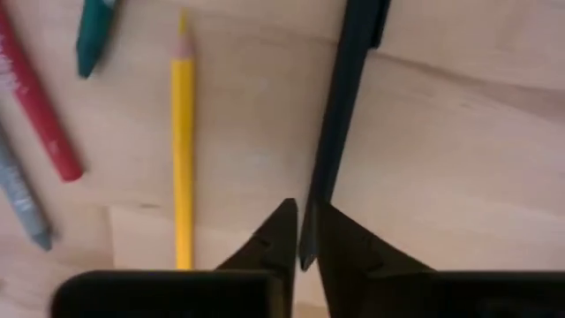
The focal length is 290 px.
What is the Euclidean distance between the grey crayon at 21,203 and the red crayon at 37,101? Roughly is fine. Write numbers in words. Six centimetres
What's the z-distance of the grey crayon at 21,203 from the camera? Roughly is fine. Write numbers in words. Thirteen centimetres
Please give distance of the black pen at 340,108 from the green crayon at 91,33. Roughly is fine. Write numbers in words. Nine centimetres
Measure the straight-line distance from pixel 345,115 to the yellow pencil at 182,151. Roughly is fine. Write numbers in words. Six centimetres
